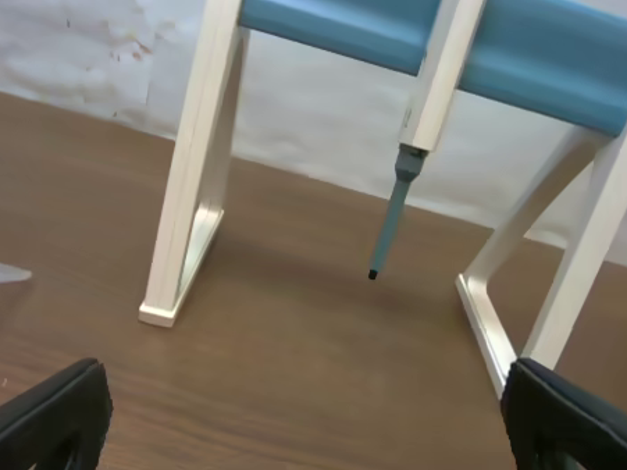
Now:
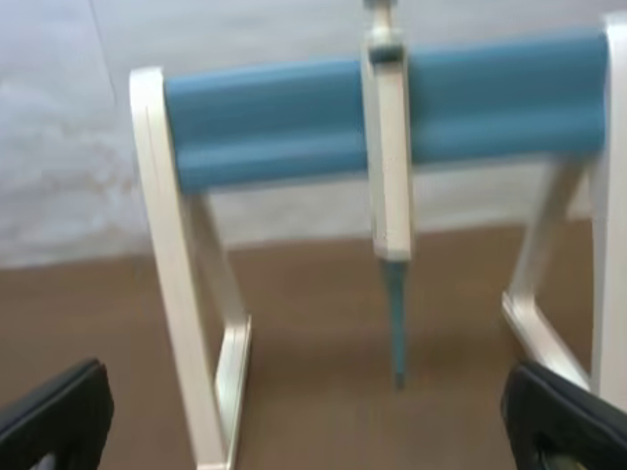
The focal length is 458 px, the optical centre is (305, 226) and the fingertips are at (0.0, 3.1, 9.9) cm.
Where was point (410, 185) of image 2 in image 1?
[453, 92]
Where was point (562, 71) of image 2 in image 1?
[614, 51]
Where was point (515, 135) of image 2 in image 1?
[554, 92]
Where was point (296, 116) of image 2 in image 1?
out of view
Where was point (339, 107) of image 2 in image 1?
[416, 2]
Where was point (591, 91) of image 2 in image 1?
out of view
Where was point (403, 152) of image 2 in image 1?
[461, 57]
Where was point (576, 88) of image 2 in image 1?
[618, 74]
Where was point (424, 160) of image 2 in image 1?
[468, 83]
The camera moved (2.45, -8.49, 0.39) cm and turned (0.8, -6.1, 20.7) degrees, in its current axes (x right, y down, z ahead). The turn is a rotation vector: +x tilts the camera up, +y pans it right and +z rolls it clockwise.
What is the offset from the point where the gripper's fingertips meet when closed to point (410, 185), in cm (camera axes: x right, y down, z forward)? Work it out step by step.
Match in image 1: (453, 92)
Lens distortion: small
Without the rotation = (453, 92) rotated by (-0.8, 6.1, -20.7) degrees = (448, 41)
Disparity in y = 41 - 185 = -144 px
Pixels from centre = 41 - 226 = -185 px
Depth = (focal length * move down - pixels from centre * move ahead) / disparity = (458 * (-8.49) - (-185) * 0.39) / (-144) = (-3888.42 - (-72.15)) / (-144) = -3816.27 / (-144) = 26.5 cm
Right of the camera = (x - centre x) * depth / focal length = (410 - 305) * 26.5 / 458 = 6.1 cm
Down from the camera = (y - centre y) * depth / focal length = (185 - 226) * 26.5 / 458 = -2.4 cm
Offset = (right, down, depth) - fingertips = (6.1, -2.4, 26.5) - (0.0, 3.1, 9.9) = (6.1, -5.5, 16.6) cm
Between the fingers? no
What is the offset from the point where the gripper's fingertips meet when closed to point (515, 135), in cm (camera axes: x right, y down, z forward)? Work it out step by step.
Match in image 1: (554, 92)
Lens distortion: small
Without the rotation = (554, 92) rotated by (-0.8, 6.1, -20.7) degrees = (551, -2)
Disparity in y = -2 - 135 = -137 px
Pixels from centre = -2 - 226 = -228 px
Depth = (focal length * move down - pixels from centre * move ahead) / disparity = (458 * (-8.49) - (-228) * 0.39) / (-137) = (-3888.42 - (-88.92)) / (-137) = -3799.5 / (-137) = 27.7 cm
Right of the camera = (x - centre x) * depth / focal length = (515 - 305) * 27.7 / 458 = 12.7 cm
Down from the camera = (y - centre y) * depth / focal length = (135 - 226) * 27.7 / 458 = -5.5 cm
Offset = (right, down, depth) - fingertips = (12.7, -5.5, 27.7) - (0.0, 3.1, 9.9) = (12.7, -8.6, 17.8) cm
Between the fingers? no
